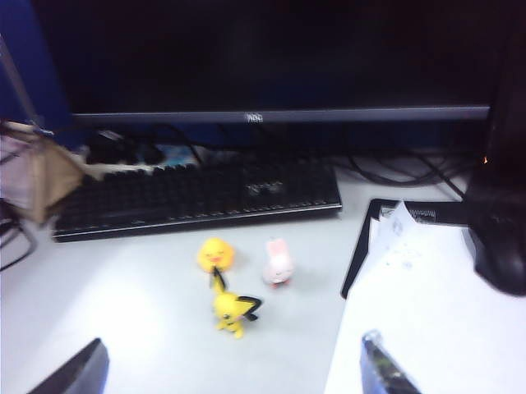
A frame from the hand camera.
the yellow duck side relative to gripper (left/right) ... Left
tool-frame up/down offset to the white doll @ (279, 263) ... Down: 19 cm
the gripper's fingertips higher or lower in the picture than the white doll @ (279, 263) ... Lower
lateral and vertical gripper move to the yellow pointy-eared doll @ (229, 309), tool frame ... Left: 3 cm, down: 21 cm
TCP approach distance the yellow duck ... 29 cm
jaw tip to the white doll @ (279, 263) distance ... 31 cm
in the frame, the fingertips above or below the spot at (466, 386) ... Above
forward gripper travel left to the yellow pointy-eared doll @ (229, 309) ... 19 cm
